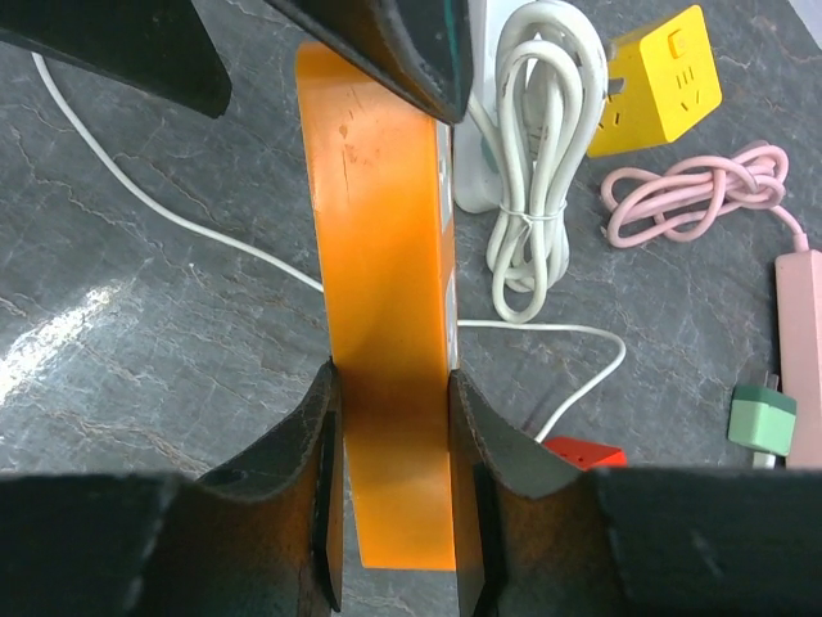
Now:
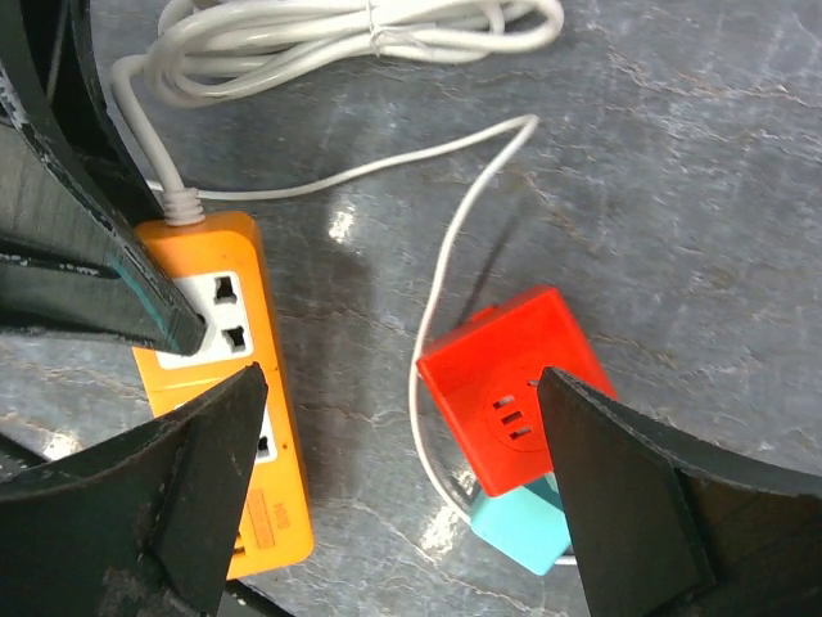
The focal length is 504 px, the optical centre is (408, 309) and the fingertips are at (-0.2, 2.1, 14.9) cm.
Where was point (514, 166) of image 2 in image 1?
[558, 352]
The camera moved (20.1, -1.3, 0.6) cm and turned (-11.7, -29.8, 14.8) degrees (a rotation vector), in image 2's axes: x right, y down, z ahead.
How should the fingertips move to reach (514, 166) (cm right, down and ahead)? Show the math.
Match in image 1: (558, 352)
Lens distortion: small
With the camera's turn undone = (558, 352) rotated by (11.7, 29.8, -14.8) degrees = (933, 143)
Disparity in x = 933 − 514 = 419 px
Pixels from centre = 933 − 408 = 525 px
Depth = (focal length × move right − pixels from centre × move ahead) ÷ disparity = (504 × 20.1 − 525 × 0.6) ÷ 419 = (10130.4 − 315) ÷ 419 = 9815.4 ÷ 419 = 23.4 cm
Right of the camera = (x − centre x) × depth ÷ focal length = (514 − 408) × 23.4 ÷ 504 = 4.9 cm
Down from the camera = (y − centre y) × depth ÷ focal length = (166 − 309) × 23.4 ÷ 504 = -6.6 cm
From the fingertips = (right, down, depth) − fingertips = (4.9, -6.6, 23.4) − (-0.2, 2.1, 14.9) = (5.1, -8.7, 8.5) cm
Is that point where the fingertips would close? no
